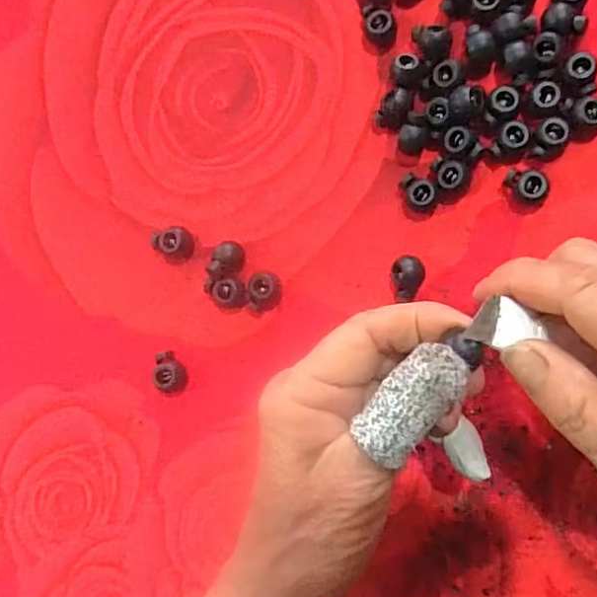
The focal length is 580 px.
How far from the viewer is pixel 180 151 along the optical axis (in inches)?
11.52

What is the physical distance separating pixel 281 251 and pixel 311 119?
0.066m

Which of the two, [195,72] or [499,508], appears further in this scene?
[195,72]

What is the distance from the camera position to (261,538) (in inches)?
8.25

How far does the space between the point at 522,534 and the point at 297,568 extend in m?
0.106

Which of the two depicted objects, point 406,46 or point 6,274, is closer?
point 406,46

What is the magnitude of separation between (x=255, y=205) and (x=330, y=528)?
0.153 meters

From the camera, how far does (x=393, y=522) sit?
267 millimetres

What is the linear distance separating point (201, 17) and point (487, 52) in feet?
0.471

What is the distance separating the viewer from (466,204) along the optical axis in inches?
10.27

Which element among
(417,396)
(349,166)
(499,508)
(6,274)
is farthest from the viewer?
(6,274)

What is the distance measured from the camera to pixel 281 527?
204 millimetres

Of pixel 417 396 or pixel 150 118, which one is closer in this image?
pixel 417 396

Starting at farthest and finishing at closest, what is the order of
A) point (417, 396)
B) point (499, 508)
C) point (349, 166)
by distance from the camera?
1. point (349, 166)
2. point (499, 508)
3. point (417, 396)

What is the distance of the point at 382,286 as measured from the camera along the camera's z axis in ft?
0.890

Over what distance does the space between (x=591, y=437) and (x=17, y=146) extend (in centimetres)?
29.8

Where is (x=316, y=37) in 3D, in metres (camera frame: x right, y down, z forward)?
(0.009, -0.128, 0.279)

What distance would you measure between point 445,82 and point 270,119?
0.086m

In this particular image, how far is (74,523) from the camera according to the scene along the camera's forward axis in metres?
0.298

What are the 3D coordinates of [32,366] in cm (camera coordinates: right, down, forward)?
(-13.5, 3.4, 30.8)

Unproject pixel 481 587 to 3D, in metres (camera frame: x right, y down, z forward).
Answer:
(0.079, 0.124, 0.254)

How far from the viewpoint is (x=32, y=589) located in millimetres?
302

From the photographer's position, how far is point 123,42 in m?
0.298
